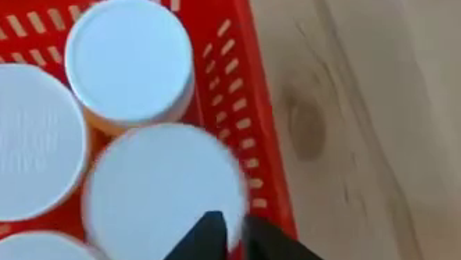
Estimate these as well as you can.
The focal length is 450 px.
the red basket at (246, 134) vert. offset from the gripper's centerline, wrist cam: 1 cm up.
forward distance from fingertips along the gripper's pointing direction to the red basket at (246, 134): 5 cm.
